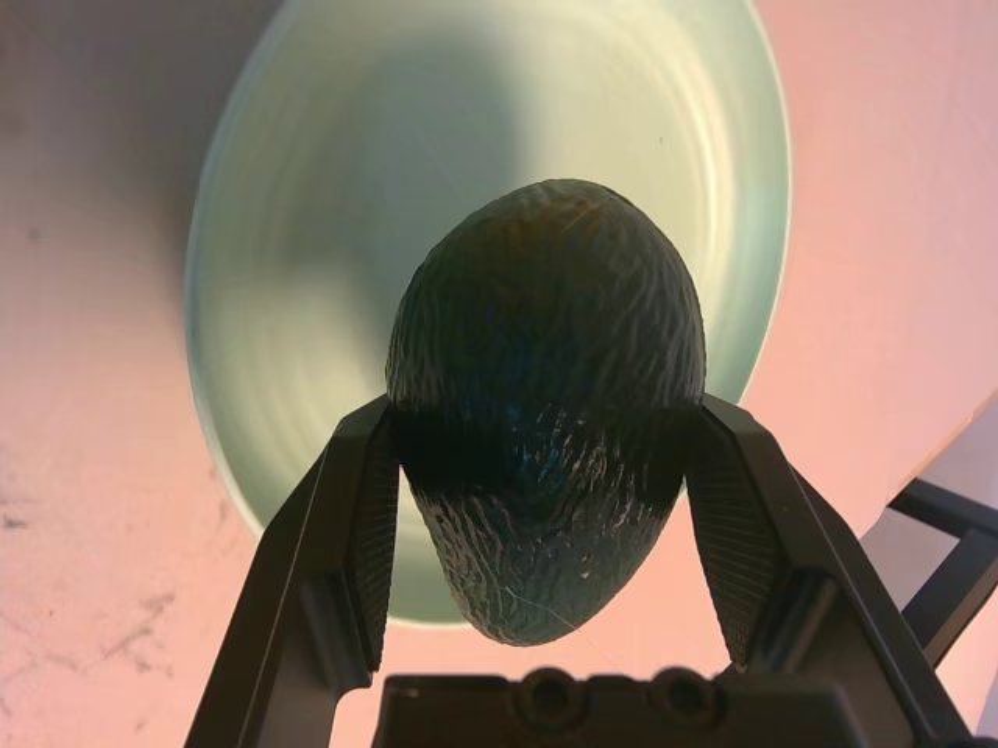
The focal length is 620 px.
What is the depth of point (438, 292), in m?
0.096
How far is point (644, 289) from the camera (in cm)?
9.4
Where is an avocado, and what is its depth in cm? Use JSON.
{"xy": [546, 373], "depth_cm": 9.0}
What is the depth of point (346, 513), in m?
0.087
